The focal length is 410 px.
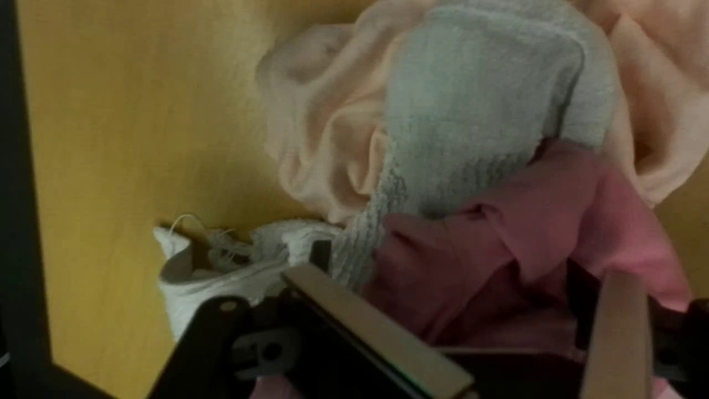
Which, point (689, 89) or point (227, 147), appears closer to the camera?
point (689, 89)

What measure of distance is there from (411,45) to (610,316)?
10.4cm

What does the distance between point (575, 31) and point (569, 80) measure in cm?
1.4

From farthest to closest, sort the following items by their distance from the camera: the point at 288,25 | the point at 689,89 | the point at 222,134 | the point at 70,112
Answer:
the point at 70,112 > the point at 222,134 > the point at 288,25 > the point at 689,89

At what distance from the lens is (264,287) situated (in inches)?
9.06

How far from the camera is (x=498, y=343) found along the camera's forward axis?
115mm

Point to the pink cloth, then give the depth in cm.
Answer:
(554, 221), 11.8 cm

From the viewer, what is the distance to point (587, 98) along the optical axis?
12.7 cm

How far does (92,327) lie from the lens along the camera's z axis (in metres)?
0.40

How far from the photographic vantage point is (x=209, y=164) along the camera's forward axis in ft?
0.84

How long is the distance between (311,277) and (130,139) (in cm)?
20.2

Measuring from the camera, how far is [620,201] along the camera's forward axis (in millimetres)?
126

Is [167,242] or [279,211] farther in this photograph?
[167,242]

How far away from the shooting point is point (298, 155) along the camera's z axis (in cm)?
20.0

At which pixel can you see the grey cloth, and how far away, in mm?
(482,105), 136 mm

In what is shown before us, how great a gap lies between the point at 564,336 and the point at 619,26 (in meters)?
0.11

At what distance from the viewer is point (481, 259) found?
11.8cm

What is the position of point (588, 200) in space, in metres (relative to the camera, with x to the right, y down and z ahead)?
(0.070, 0.000, 0.123)

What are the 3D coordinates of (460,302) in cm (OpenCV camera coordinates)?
(3.0, 2.9, 11.8)
